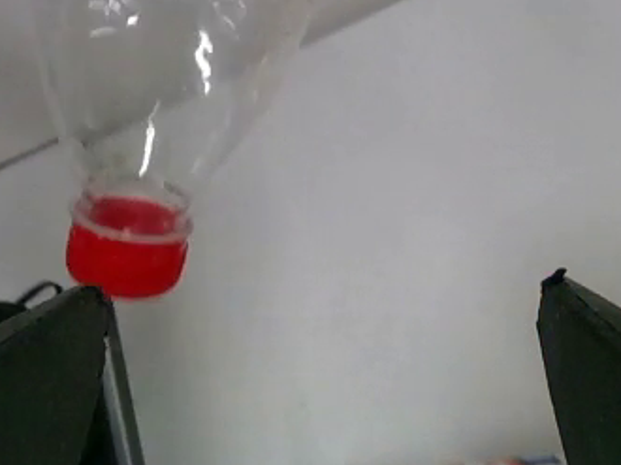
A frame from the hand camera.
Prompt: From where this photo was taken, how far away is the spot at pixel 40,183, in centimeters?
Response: 69.5 centimeters

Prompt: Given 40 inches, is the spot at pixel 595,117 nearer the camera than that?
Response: Yes

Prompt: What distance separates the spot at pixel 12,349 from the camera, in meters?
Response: 0.112 meters

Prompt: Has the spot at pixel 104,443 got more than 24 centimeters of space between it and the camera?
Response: Yes

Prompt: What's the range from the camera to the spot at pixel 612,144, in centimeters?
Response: 53.5 centimeters

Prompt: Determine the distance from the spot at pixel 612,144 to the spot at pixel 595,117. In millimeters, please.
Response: 28 millimeters

